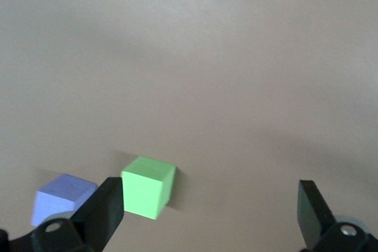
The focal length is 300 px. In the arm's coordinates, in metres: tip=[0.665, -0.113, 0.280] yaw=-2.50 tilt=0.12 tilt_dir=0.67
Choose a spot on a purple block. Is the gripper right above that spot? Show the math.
Purple block: pixel (62, 196)
Going straight down, the gripper lands at: (246, 106)
Offset right in the image ~ -0.276 m
Offset up in the image ~ -0.132 m
Image right, in the arm's axes = (cos(yaw), sin(yaw)) = (cos(-2.50), sin(-2.50)) = (-0.801, -0.598)
Image up, in the arm's axes = (-sin(yaw), cos(yaw)) = (0.598, -0.801)
Move = offset right * image right + offset up * image up = -0.276 * (-0.801, -0.598) + (-0.132) * (0.598, -0.801) = (0.142, 0.271) m
Target = tip + move = (0.665, -0.113) + (0.142, 0.271) = (0.807, 0.158) m
Length of the move = sqrt(0.142**2 + 0.271**2) = 0.306 m
Lined up (within 0.02 m)? 0.306 >= 0.02, so no
